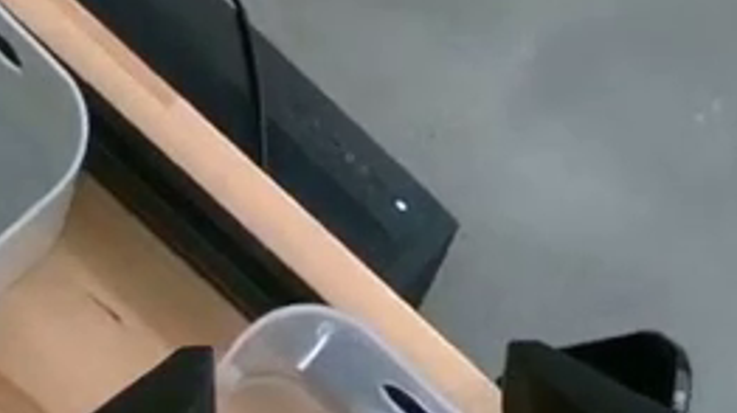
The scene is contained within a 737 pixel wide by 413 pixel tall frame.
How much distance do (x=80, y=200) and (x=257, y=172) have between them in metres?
0.065

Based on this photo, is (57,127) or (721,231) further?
(721,231)

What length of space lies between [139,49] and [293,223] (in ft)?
1.458

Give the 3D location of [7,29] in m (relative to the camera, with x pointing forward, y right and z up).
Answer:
(0.254, -0.104, 0.051)

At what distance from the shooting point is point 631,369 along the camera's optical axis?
13.23 inches

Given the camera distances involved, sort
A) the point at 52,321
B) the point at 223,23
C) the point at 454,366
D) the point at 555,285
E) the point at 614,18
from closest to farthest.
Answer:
the point at 52,321
the point at 454,366
the point at 223,23
the point at 555,285
the point at 614,18

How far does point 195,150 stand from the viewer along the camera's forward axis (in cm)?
32.7

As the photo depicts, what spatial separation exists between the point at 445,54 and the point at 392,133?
15.6cm

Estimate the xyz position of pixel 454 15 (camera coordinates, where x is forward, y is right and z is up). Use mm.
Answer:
(1406, 126, 289)

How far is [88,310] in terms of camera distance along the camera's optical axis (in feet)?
1.016

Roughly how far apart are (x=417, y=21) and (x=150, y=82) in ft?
3.578

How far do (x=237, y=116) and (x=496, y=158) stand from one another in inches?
27.19

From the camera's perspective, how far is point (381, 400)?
0.290 m

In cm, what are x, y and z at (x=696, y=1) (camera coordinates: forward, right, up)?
(152.7, 52.3, 33.0)

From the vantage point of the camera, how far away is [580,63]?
1.438 metres

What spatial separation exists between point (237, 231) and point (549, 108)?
3.755ft

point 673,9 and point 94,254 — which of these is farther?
point 673,9

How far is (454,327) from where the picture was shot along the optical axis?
1.272 meters

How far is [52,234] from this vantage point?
0.293 meters

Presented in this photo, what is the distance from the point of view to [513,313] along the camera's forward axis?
1299 millimetres

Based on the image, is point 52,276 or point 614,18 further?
point 614,18

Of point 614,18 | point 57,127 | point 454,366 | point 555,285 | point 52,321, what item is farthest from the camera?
point 614,18

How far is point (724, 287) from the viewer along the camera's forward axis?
1.394 metres
